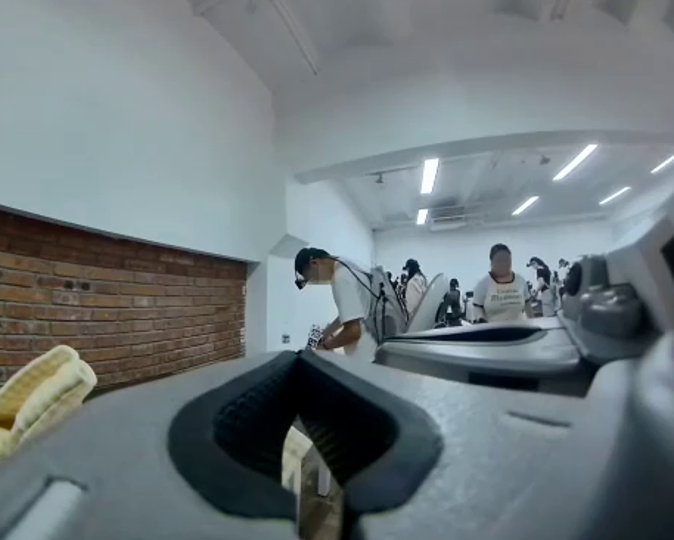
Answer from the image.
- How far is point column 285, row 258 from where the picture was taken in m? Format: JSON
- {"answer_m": 1.80}
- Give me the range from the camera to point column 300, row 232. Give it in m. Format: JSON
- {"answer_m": 1.74}
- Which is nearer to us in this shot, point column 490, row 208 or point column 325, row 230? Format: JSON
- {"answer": "point column 325, row 230"}
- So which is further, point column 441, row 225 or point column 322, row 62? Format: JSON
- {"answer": "point column 441, row 225"}
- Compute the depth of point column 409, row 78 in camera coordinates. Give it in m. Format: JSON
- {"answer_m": 1.40}
